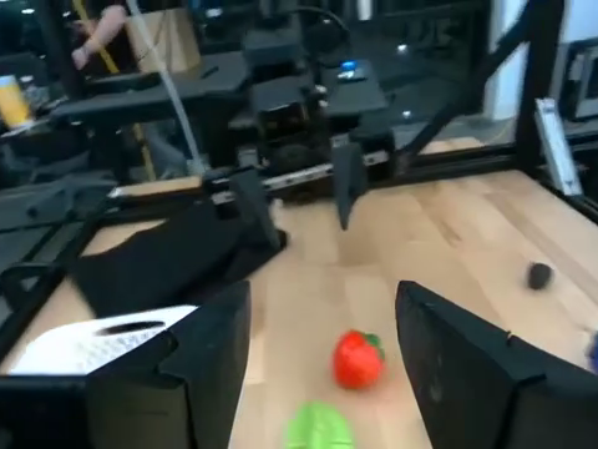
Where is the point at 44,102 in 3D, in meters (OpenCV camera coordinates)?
(-1.272, -0.606, 1.966)

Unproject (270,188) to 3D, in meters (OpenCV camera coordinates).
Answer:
(-0.028, -0.035, 0.396)

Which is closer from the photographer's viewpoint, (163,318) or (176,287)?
(163,318)

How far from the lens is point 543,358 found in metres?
0.07

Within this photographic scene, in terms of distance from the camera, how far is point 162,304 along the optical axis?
45.2 centimetres

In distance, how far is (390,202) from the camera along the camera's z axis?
0.63 m

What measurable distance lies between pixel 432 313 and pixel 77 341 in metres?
0.34

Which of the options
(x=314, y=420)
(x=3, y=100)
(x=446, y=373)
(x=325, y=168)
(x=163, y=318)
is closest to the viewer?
(x=446, y=373)

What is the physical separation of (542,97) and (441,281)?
369 mm

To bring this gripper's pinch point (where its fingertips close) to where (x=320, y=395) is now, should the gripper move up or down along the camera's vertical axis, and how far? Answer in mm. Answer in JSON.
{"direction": "down", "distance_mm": 127}

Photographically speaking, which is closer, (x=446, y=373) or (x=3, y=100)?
(x=446, y=373)

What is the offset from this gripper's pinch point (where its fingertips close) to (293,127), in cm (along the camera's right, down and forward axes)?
(-1.3, -11.1, 26.9)

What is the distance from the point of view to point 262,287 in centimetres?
48.7

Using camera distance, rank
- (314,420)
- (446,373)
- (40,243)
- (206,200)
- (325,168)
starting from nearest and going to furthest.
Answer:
(446,373), (314,420), (325,168), (206,200), (40,243)

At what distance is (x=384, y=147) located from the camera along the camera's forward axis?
0.39 m

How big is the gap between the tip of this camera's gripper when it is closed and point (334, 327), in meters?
0.32

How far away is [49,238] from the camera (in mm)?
2529

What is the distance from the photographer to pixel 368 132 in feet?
1.23

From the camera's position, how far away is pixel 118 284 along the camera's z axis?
0.49 meters

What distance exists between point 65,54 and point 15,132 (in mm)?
1051

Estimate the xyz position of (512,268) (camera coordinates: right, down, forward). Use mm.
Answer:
(243, 51, 463)

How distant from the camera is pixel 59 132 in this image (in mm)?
1760

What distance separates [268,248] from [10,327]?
1.041ft

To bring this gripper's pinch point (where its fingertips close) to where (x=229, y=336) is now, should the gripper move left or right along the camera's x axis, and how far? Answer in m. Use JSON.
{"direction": "left", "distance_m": 0.021}

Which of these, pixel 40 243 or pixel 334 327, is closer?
pixel 334 327

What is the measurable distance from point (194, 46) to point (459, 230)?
0.98 meters

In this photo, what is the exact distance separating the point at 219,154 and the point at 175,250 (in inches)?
19.63
